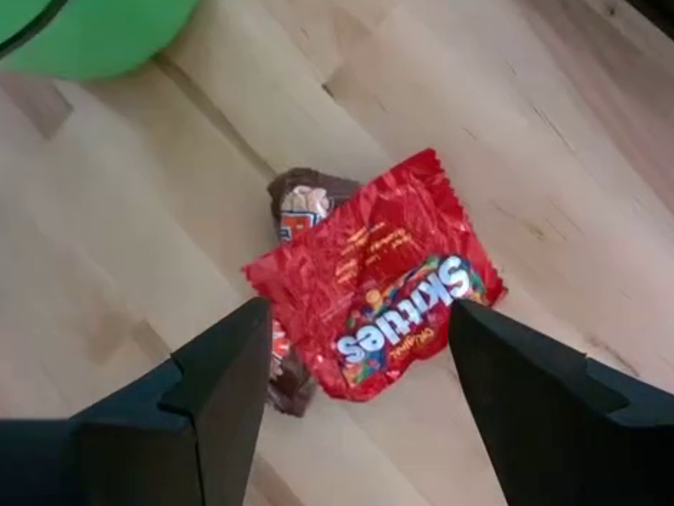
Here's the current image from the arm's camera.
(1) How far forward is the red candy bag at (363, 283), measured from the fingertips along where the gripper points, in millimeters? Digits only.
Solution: 63
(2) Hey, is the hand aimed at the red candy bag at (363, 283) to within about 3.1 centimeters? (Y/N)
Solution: Y
